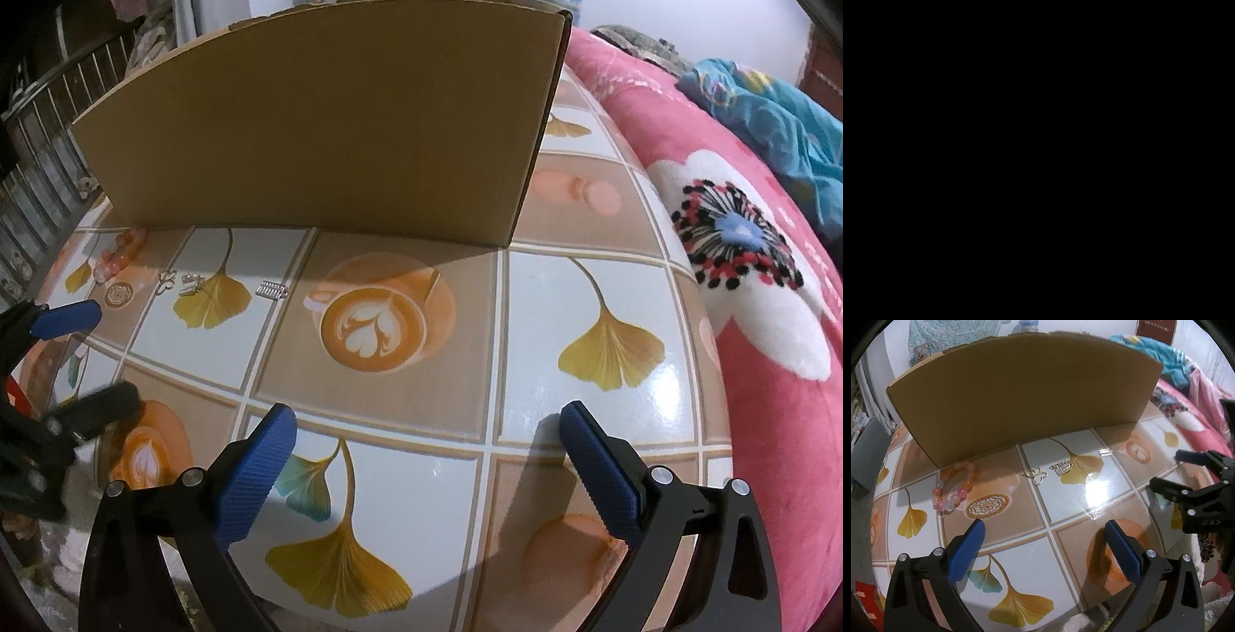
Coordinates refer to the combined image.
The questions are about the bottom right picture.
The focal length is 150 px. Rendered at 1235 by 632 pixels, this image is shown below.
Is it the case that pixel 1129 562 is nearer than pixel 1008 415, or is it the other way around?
pixel 1129 562

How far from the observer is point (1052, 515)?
0.12m

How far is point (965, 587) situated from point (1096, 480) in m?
0.15

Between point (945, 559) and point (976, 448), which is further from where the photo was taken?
point (976, 448)

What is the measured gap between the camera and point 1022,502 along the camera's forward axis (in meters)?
0.13

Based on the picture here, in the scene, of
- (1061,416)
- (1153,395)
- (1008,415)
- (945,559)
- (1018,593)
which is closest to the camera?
(945,559)

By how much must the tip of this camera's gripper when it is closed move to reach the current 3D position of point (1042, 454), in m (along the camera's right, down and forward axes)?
(-0.001, -0.063, 0.022)

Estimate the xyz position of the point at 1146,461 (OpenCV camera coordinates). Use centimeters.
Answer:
(13.3, -2.7, 15.4)

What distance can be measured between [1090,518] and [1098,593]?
2.62 inches

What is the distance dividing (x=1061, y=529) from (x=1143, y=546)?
0.08 meters

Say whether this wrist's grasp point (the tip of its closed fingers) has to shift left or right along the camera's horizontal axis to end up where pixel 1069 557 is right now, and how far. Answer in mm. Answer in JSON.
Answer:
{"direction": "right", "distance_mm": 20}

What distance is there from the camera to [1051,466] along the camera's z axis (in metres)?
0.14

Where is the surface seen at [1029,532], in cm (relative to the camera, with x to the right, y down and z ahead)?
(-1.1, 4.1, 11.4)

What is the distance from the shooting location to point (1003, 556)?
103mm

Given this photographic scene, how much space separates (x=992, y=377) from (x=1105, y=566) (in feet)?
0.56

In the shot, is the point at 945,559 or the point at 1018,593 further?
the point at 1018,593

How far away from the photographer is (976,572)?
0.10 metres

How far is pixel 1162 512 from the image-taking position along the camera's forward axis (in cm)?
12.0

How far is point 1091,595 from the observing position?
0.09 meters

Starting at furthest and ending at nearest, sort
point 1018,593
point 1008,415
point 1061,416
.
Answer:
point 1061,416, point 1008,415, point 1018,593

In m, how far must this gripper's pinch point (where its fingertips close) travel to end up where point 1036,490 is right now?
0.03

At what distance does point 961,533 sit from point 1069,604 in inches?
4.27

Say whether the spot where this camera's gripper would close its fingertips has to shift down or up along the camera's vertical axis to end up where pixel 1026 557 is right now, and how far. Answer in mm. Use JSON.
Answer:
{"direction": "down", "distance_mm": 24}

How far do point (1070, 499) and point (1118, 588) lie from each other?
93mm

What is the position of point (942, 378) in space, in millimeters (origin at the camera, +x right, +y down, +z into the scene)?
(-70, -72, 67)

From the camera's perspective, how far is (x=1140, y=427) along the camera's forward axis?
0.19 meters

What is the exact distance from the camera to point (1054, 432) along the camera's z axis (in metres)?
0.16
